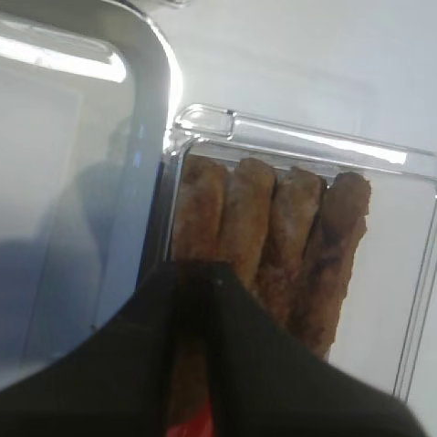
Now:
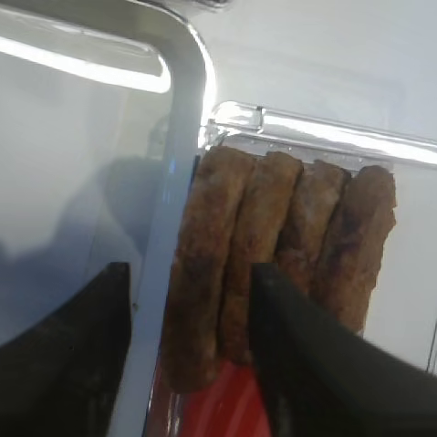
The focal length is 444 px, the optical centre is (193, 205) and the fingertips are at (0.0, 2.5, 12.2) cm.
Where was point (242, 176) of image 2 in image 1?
[221, 189]
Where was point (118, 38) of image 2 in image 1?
[71, 35]
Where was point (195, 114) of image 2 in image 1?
[160, 117]
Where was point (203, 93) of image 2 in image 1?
[168, 95]
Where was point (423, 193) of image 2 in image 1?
[397, 201]
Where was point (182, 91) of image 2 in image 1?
[145, 93]
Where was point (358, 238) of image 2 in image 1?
[339, 252]
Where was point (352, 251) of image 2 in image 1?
[334, 266]
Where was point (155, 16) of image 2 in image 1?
[112, 11]
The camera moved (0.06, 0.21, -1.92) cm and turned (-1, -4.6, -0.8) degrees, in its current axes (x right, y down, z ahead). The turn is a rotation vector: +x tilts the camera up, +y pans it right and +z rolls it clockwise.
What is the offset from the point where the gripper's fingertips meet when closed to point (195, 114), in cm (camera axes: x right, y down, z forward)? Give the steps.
Same point in image 1: (160, 117)
Lens distortion: small
Corrected for the turn = (160, 117) rotated by (1, 4.6, 0.8) degrees = (197, 109)
Parallax in y = 109 - 114 = -5 px, too small to triangulate
Depth by eye ≈ 19.9 cm
Right of the camera = (x - centre x) * depth / focal length = (195 - 193) * 19.9 / 444 = 0.1 cm
Down from the camera = (y - centre y) * depth / focal length = (114 - 205) * 19.9 / 444 = -4.1 cm
From the fingertips = (right, down, depth) - fingertips = (0.1, -4.1, 19.9) - (0.0, 2.5, 12.2) = (0.1, -6.6, 7.7) cm
Between the fingers? no
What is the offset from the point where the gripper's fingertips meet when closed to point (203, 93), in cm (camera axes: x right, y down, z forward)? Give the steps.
Same point in image 1: (168, 95)
Lens distortion: small
Corrected for the turn = (168, 95) rotated by (1, 4.6, 0.8) degrees = (205, 87)
Parallax in y = 87 - 93 = -6 px, too small to triangulate
Depth by eye ≈ 19.4 cm
Right of the camera = (x - centre x) * depth / focal length = (203 - 193) * 19.4 / 444 = 0.4 cm
Down from the camera = (y - centre y) * depth / focal length = (93 - 205) * 19.4 / 444 = -4.9 cm
From the fingertips = (right, down, depth) - fingertips = (0.4, -4.9, 19.4) - (0.0, 2.5, 12.2) = (0.4, -7.4, 7.2) cm
Between the fingers? no
